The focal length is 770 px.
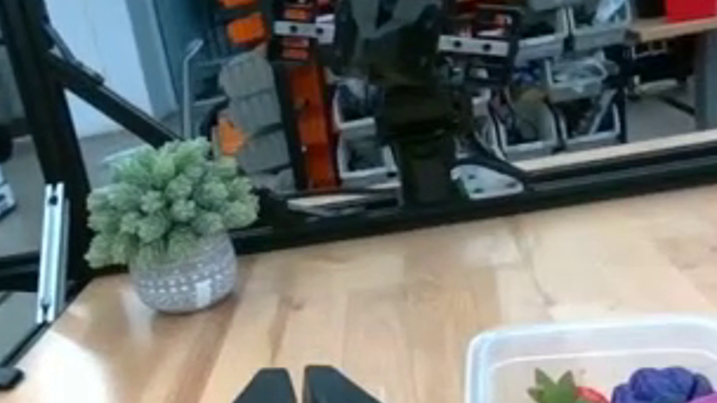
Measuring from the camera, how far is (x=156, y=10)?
4369 mm

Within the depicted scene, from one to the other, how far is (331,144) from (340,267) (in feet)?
7.03

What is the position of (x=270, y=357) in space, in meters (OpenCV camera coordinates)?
(-0.064, 0.111, 0.540)

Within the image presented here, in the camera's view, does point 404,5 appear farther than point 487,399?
Yes

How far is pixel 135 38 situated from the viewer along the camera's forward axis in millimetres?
4552

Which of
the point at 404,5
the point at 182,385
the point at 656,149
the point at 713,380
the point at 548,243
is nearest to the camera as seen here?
the point at 713,380

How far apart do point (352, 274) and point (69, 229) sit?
301 mm

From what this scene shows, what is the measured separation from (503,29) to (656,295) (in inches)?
8.24

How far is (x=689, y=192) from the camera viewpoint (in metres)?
0.74

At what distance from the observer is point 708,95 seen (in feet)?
9.34

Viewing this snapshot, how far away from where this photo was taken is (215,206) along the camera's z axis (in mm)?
614

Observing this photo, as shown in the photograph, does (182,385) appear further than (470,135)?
No

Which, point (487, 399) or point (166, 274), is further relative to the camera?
point (166, 274)

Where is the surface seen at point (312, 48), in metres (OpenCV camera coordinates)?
(-0.038, -0.118, 0.607)

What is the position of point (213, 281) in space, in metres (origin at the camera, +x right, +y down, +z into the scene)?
(-0.123, 0.068, 0.635)

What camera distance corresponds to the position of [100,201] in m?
0.62

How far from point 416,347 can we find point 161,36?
4.09 metres

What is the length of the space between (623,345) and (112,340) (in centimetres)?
39.7

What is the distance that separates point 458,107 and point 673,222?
0.669 feet

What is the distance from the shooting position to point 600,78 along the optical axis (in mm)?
2347

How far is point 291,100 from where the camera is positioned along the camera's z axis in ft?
9.37

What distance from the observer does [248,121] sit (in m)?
2.96

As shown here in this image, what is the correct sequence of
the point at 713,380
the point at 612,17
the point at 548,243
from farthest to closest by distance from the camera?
the point at 612,17
the point at 548,243
the point at 713,380
